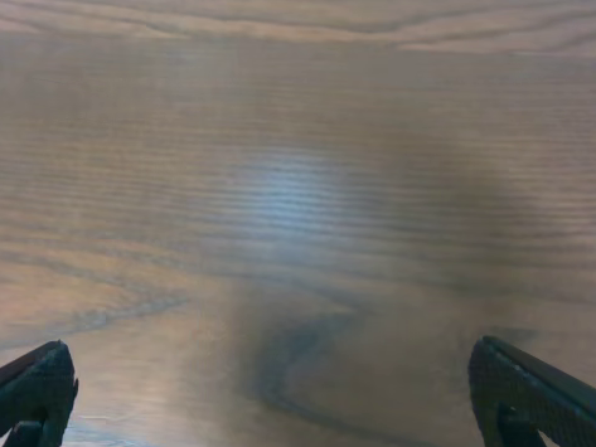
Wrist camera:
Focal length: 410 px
The distance between the lens and the surface at <435, 103> is 24.9 cm.
Given the surface at <158, 306> and the surface at <35, 74>, the farther one from the lens is the surface at <35, 74>.
From the lens, the surface at <17, 204> is about 20.5 cm away.
The camera's distance to the surface at <388, 305> is greater than its distance to the surface at <267, 419> by 2.5 cm.
